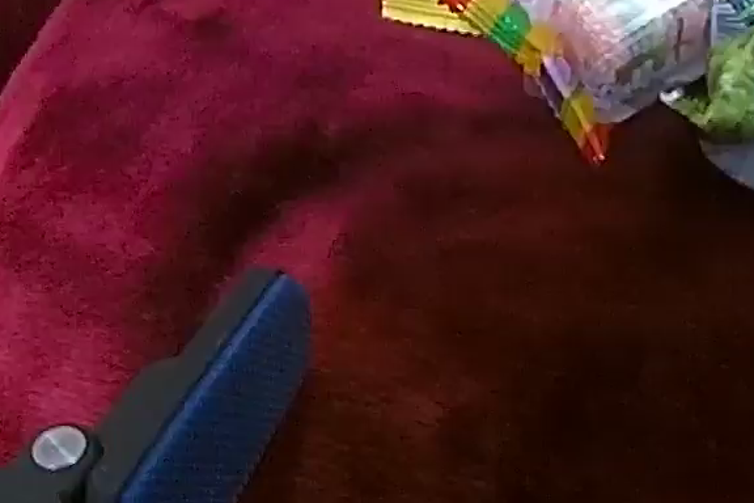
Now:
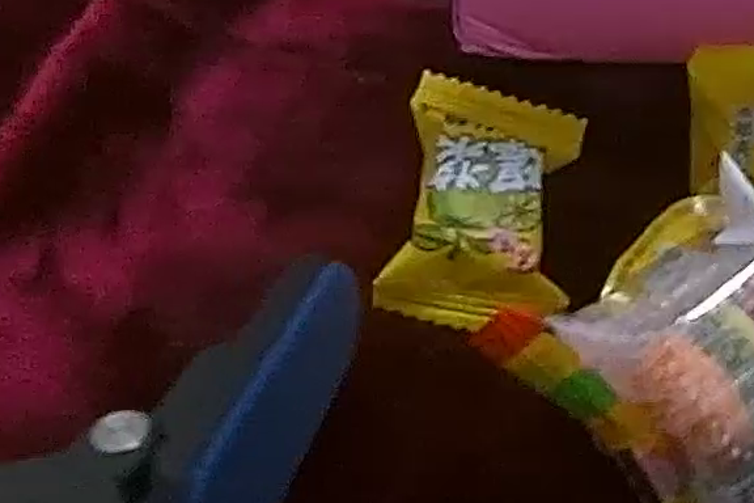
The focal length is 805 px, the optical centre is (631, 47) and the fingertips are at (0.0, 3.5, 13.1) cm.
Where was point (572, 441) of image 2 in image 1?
[507, 85]
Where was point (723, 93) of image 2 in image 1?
out of view
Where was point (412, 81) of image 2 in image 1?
out of view
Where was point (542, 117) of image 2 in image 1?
out of view
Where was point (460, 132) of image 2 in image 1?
out of view
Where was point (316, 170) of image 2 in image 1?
out of view
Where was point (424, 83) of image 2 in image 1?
out of view
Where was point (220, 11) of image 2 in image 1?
out of view
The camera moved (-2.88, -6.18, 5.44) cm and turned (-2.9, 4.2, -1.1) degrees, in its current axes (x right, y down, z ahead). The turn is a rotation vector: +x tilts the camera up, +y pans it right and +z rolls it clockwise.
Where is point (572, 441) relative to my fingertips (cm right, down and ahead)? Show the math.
Match in image 1: (507, 85)
Lens distortion: too large to triangulate
Depth: about 11.5 cm
Right of the camera: about -0.9 cm
Down from the camera: about 6.2 cm
From the fingertips = (right, down, depth) - fingertips = (-0.9, 6.2, 11.5) - (0.0, 3.5, 13.1) = (-0.9, 2.7, -1.6) cm
Between the fingers? no
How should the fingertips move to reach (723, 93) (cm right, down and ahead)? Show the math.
Match in image 1: out of view, so can't triangulate
Depth: about 15.4 cm
Right of the camera = (x - centre x) * depth / focal length = (723 - 631) * 15.4 / 805 = 1.8 cm
Down from the camera = (y - centre y) * depth / focal length = (93 - 47) * 15.4 / 805 = 0.9 cm
From the fingertips = (right, down, depth) - fingertips = (1.8, 0.9, 15.4) - (0.0, 3.5, 13.1) = (1.8, -2.6, 2.3) cm
Between the fingers? no
